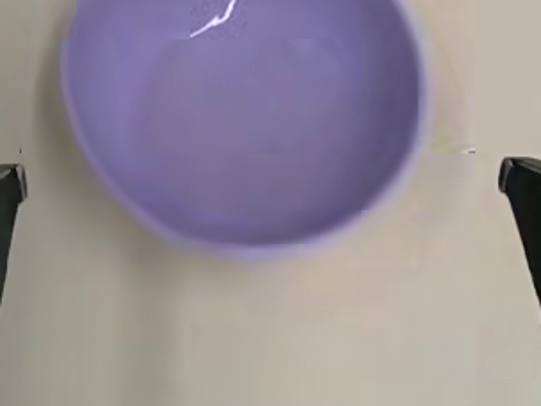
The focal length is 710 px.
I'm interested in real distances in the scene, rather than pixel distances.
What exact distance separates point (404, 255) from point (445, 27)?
0.106 metres

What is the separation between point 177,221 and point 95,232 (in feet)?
0.106

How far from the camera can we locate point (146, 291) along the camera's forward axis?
25.5 cm

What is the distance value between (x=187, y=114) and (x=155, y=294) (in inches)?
2.69

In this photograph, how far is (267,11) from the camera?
0.278 meters

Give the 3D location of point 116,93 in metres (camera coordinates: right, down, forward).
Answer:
(-0.057, -0.041, 0.256)

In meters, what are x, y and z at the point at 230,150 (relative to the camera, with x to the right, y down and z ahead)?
(-0.015, -0.020, 0.268)

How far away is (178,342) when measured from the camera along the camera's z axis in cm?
25.3

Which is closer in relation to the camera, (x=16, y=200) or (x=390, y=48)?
(x=16, y=200)

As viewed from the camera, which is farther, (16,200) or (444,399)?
(444,399)

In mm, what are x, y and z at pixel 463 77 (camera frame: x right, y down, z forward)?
(83, -54, 303)

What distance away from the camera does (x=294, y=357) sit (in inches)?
10.20

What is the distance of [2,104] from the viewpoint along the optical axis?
0.259 m

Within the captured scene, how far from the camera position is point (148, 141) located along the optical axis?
0.856ft

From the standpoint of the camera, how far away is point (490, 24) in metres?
0.314

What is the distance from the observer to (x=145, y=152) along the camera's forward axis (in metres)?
0.259

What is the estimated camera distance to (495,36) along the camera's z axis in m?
0.313

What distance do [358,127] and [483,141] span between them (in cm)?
6.0

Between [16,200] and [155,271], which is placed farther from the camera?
[155,271]

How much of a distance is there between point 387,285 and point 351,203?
3.6cm

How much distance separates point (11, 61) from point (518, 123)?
0.210m
